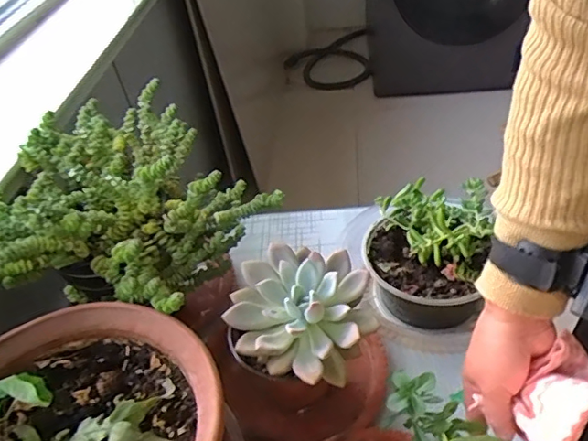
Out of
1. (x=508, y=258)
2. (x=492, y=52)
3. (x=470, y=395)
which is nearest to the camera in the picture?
(x=508, y=258)

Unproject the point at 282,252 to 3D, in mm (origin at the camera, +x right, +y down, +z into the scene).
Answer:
(-12, 31, 515)

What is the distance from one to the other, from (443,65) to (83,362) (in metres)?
1.573

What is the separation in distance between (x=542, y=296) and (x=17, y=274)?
462 millimetres

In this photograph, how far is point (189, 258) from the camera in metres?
0.555

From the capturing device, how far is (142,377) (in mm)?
462

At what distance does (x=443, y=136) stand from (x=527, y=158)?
1.430 m

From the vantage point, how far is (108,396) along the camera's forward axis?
1.498 feet

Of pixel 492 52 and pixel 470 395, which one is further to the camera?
pixel 492 52

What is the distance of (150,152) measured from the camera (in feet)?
2.003

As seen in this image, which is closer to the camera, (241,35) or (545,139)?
(545,139)

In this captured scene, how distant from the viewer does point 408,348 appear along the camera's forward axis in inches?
23.77

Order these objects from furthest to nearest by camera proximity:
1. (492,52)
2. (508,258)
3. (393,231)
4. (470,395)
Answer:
1. (492,52)
2. (393,231)
3. (470,395)
4. (508,258)

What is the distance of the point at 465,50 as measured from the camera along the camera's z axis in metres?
1.689

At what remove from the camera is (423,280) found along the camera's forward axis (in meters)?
0.605

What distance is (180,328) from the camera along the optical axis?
1.494 ft

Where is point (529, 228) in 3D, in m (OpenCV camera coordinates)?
(0.175, 0.006, 0.386)

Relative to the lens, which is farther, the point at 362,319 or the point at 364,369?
the point at 364,369

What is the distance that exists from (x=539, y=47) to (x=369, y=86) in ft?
5.593

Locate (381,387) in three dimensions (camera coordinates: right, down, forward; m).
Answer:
(0.096, 0.182, 0.568)

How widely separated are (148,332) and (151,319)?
13mm

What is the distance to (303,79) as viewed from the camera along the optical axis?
208.8 cm

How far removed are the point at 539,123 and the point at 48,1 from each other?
80.8cm
